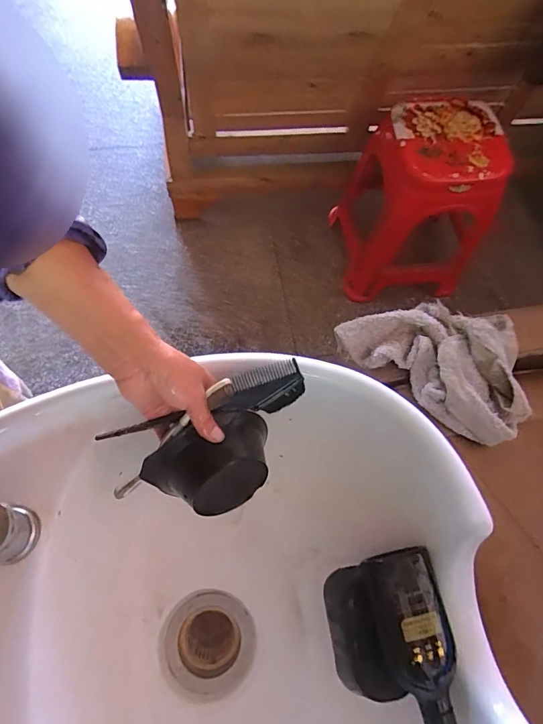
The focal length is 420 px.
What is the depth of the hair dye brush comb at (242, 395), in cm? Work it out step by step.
Endpoints: (94, 440), (302, 375)
Physical size ≈ 21.7 cm
Apparent size = √((302 - 94)² + (440 - 375)²) = 218 px
Depth = focal length · physical size / apparent size = 420 · 21.7 / 218 = 41.8 cm
